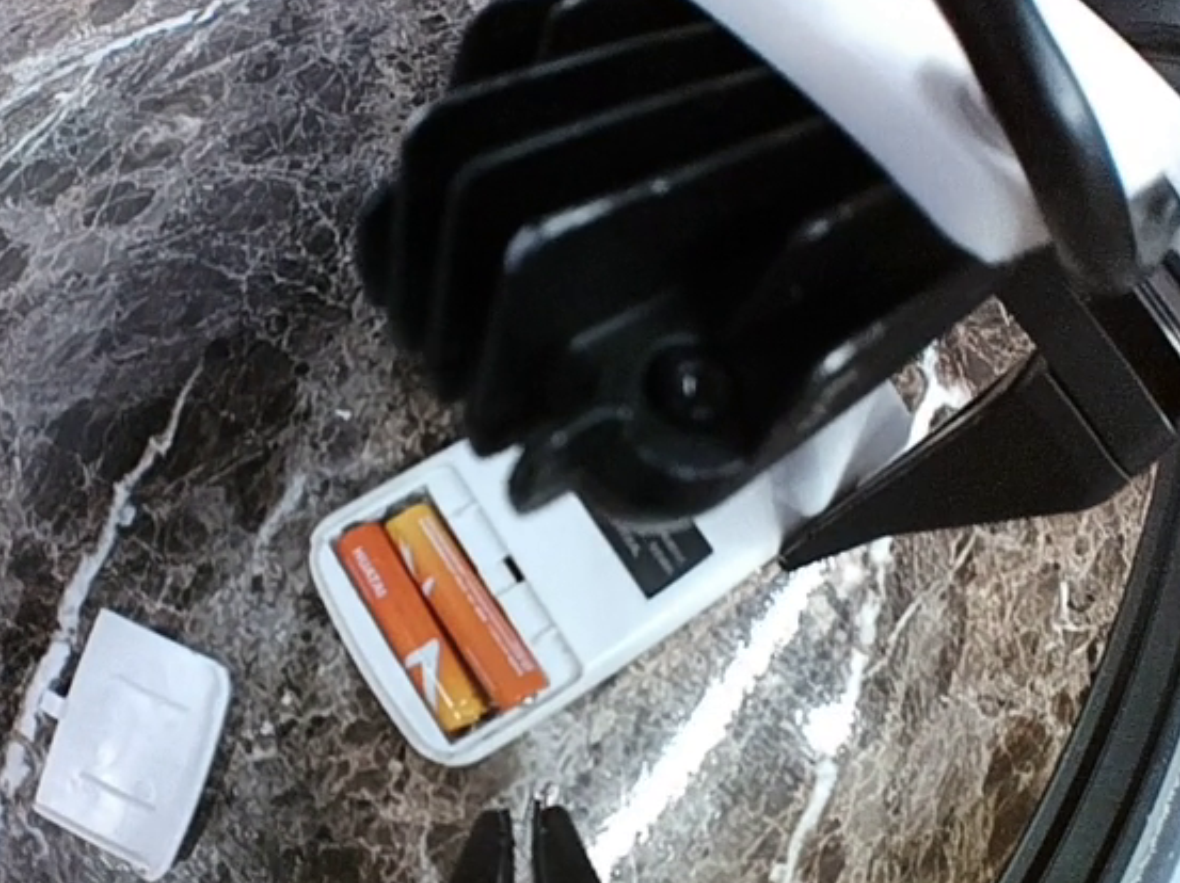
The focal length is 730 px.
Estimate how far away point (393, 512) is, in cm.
13.6
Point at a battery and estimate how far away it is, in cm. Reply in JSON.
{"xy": [365, 551], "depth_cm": 13.5}
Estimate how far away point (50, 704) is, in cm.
12.8
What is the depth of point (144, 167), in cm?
16.7
